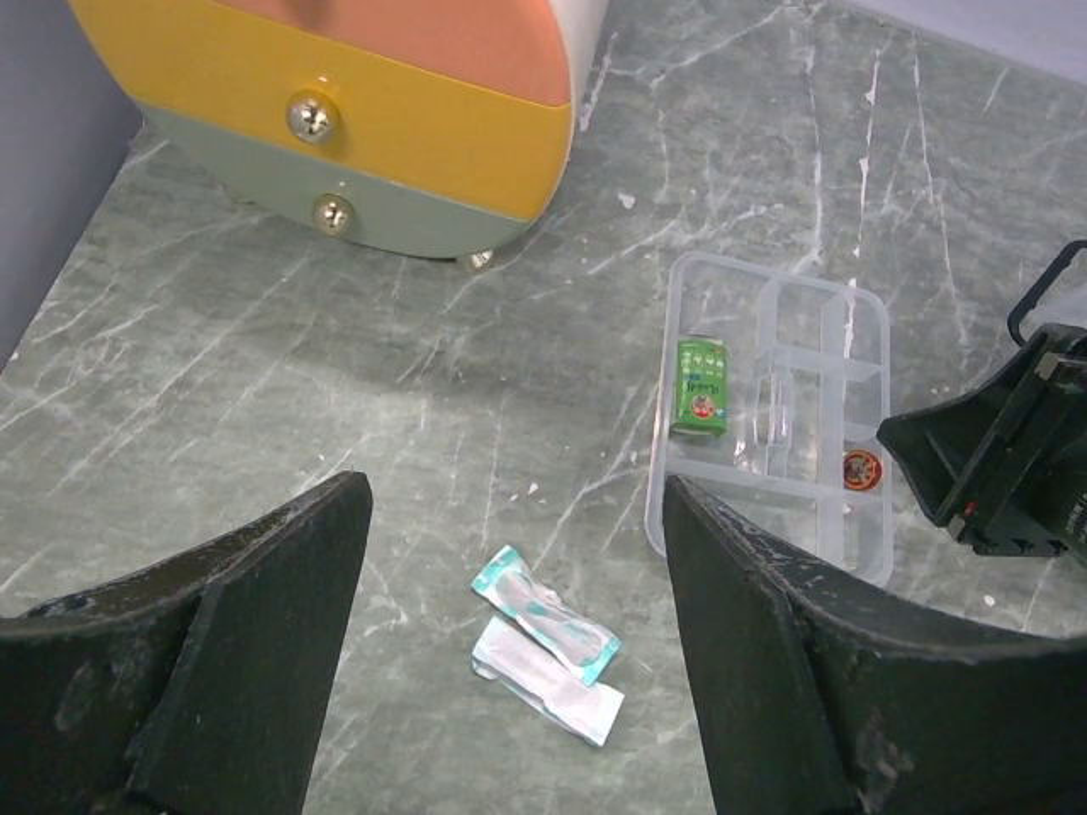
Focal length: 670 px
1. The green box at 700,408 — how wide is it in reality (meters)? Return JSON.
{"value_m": 0.033}
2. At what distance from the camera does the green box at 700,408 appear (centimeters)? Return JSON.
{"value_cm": 41.2}
